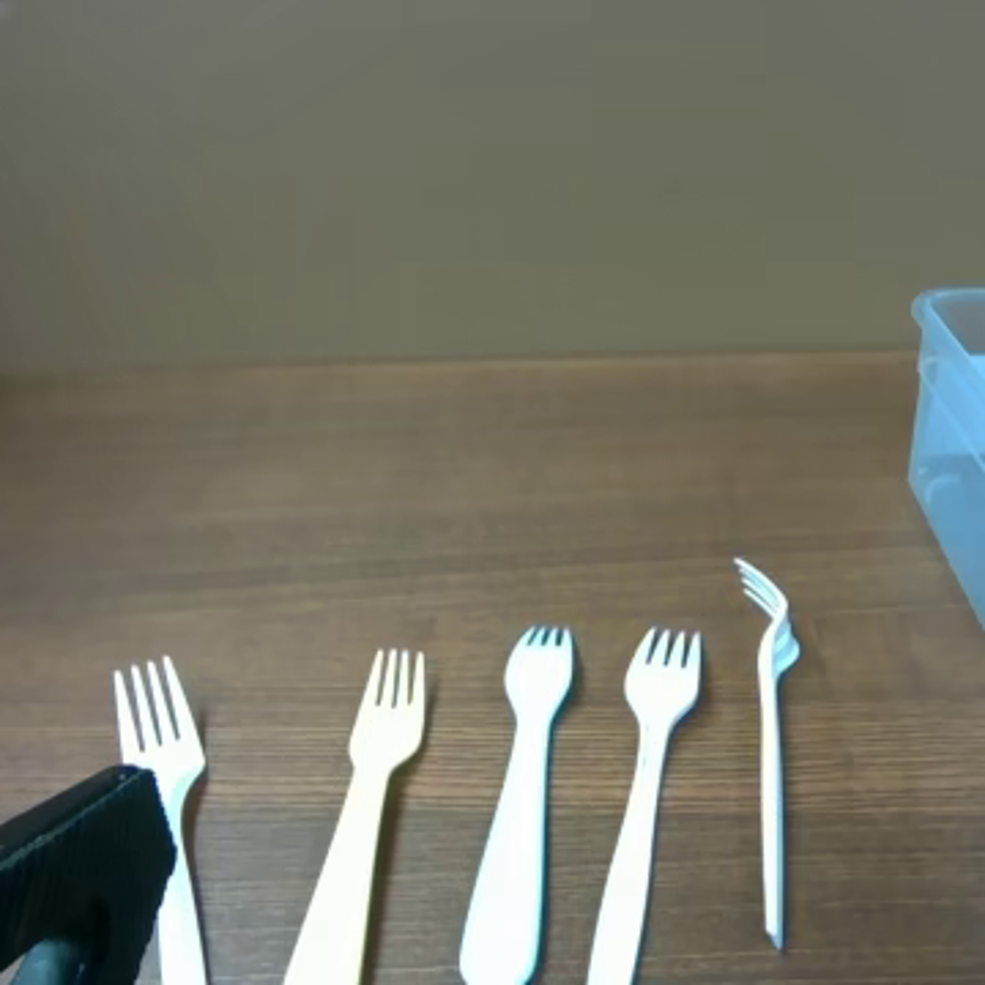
To nudge the white fork located at (168, 748) with the gripper, which way should the gripper head, right or left, from the camera's view?

Left

After an up-down flip of the picture, where would the thin white utensil located at (502, 928) sit relative to the white fork located at (168, 748): right or left?

Right

After a quarter turn clockwise of the image, which of the thin white utensil located at (502, 928) or the white fork located at (168, 748) lies closer to the left edge?

The thin white utensil

